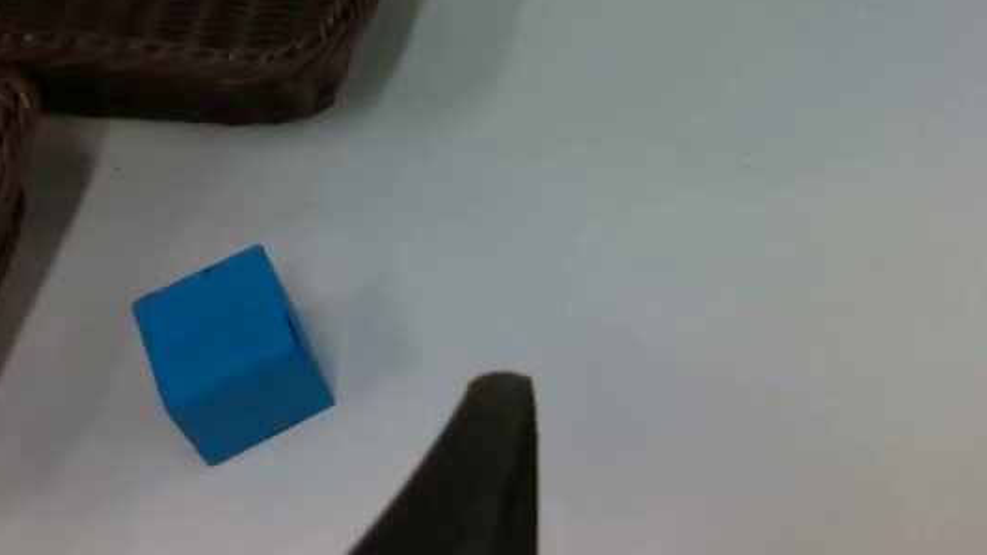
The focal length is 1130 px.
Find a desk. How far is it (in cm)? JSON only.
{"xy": [829, 34], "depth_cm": 53.2}
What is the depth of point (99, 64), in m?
0.47
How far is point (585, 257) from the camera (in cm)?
46.3
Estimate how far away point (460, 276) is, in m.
0.46
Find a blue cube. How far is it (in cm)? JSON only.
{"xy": [229, 352], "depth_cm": 39.1}
